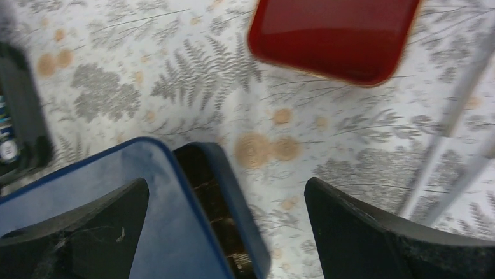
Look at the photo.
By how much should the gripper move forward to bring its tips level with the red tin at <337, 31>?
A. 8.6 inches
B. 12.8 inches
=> A
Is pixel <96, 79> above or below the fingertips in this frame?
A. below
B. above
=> B
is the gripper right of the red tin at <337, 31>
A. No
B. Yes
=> A
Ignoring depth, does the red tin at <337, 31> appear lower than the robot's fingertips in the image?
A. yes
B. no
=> B
